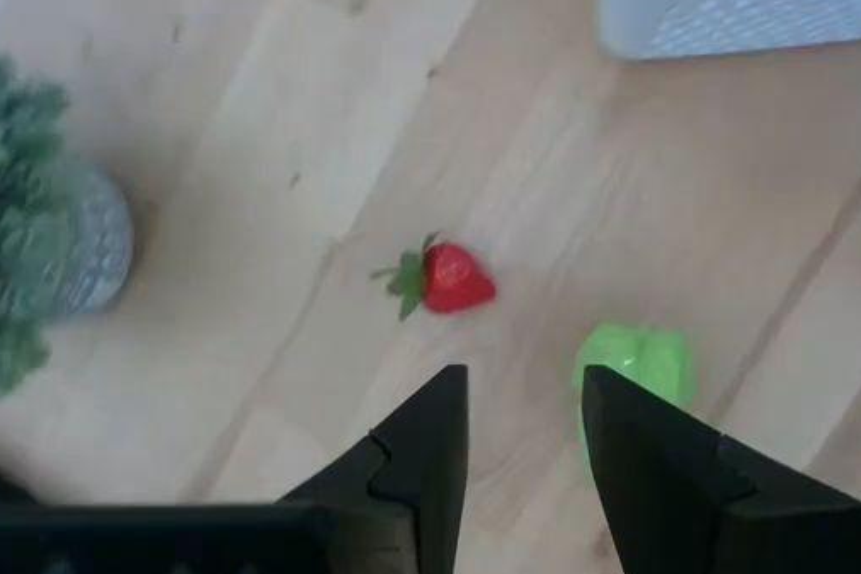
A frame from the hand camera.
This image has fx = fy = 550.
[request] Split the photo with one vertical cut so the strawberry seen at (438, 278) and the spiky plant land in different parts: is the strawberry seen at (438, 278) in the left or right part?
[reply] right
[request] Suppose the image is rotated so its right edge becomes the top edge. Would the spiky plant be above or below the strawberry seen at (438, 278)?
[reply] below
